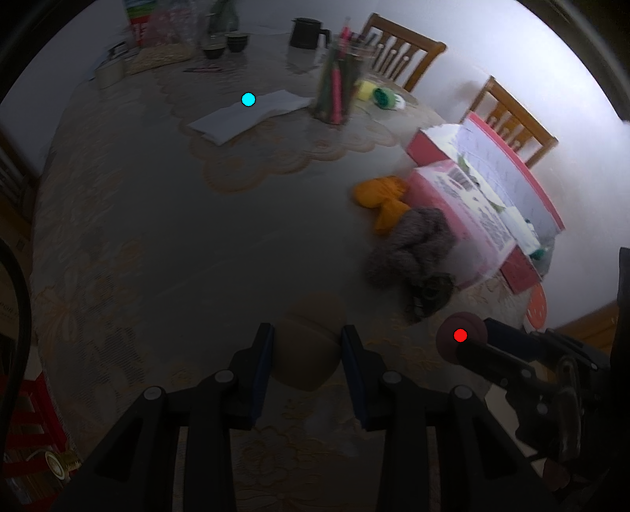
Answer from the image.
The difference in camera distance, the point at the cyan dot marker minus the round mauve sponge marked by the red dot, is 185 mm.
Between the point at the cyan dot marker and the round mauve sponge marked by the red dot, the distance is 408 mm.
